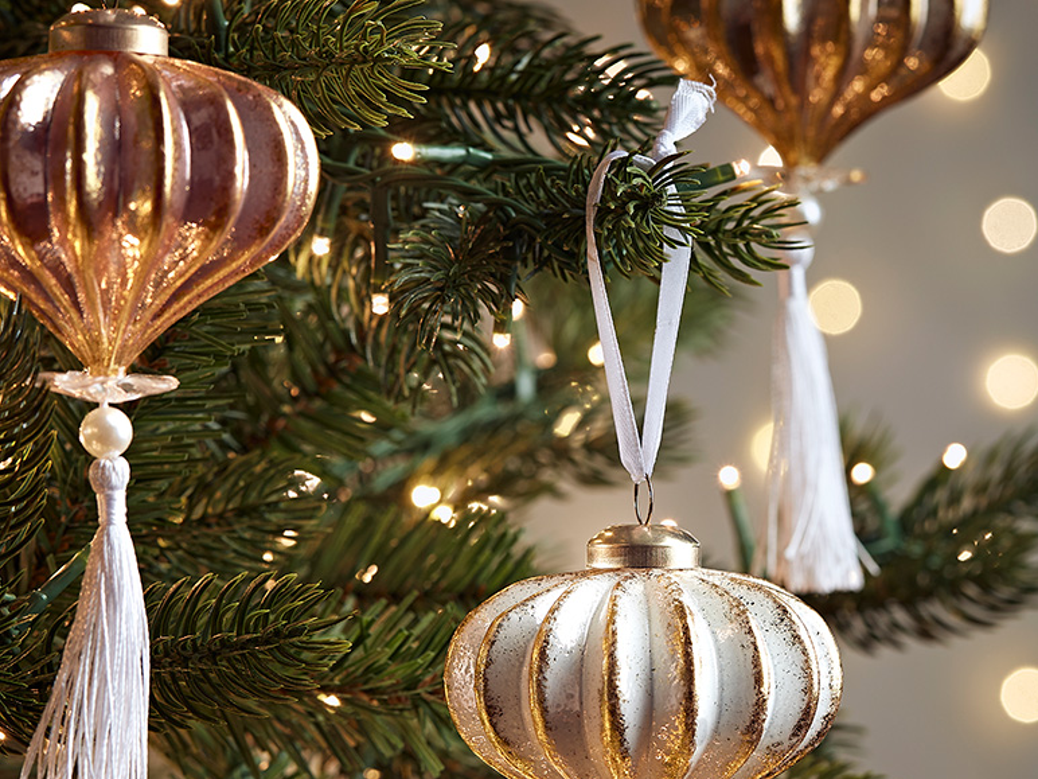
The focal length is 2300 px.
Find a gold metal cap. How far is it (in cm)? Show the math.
Location: (109, 32)
Edge pixels: (51, 30), (167, 34)
Apparent size = √((167 - 51)² + (34 - 30)²) = 116 px
Actual size ≈ 2.2 cm
Depth = focal length · actual size / apparent size = 2300 · 2.2 / 116 = 43.6 cm
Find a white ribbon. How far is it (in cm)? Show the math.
Location: (668, 299)
Edge pixels: (633, 479), (682, 80)
Apparent size = √((682 - 633)² + (479 - 80)²) = 402 px
Actual size ≈ 8.3 cm
Depth = focal length · actual size / apparent size = 2300 · 8.3 / 402 = 47.5 cm
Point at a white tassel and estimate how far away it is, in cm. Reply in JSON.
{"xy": [93, 712], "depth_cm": 44.5}
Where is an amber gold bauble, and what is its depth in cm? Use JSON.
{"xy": [108, 180], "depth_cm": 43.2}
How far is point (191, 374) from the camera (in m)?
0.490
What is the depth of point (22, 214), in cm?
43.5
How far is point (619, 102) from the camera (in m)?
0.507
